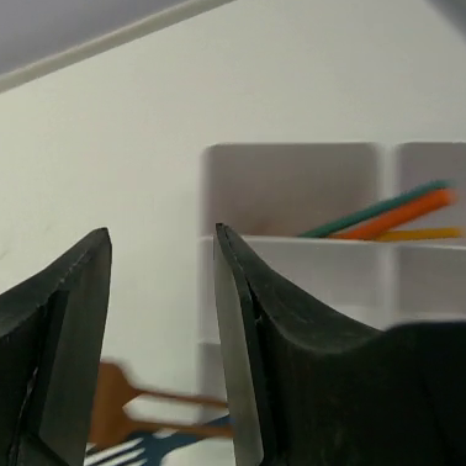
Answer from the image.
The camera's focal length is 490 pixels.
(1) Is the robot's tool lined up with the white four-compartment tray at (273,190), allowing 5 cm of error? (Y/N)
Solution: N.
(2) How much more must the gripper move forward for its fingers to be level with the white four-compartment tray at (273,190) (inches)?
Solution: 3.8 in.
